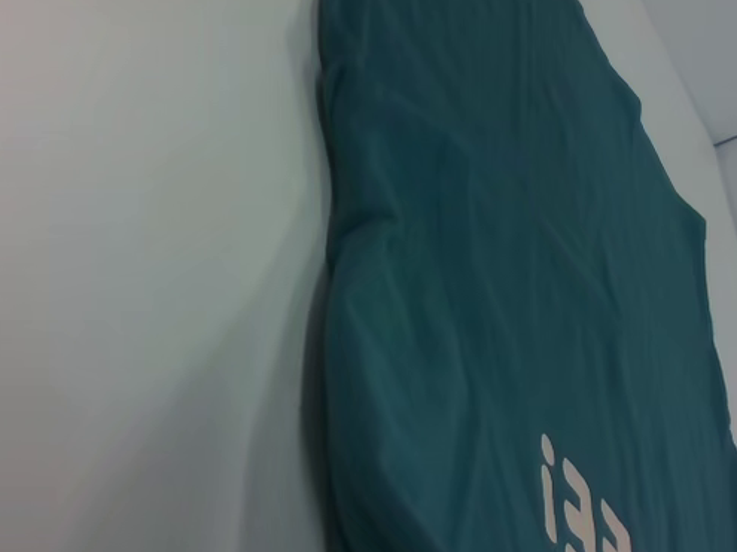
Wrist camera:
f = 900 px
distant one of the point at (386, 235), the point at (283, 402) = point at (386, 235)
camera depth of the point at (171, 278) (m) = 0.22
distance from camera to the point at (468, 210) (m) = 0.39
